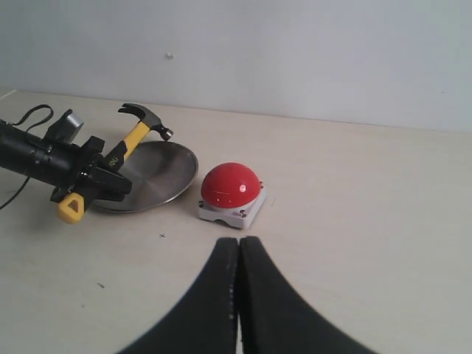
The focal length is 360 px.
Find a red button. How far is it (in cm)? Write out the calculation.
Location: (230, 186)
Endpoints: (202, 185), (259, 185)
Span in the image = 259 - 202 = 57 px
True span: about 8.8 cm
Depth = focal length * true span / span in the image = 360 * 8.8 / 57 = 55.6 cm
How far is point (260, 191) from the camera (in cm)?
57.3
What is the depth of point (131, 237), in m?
0.551
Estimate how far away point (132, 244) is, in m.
0.540
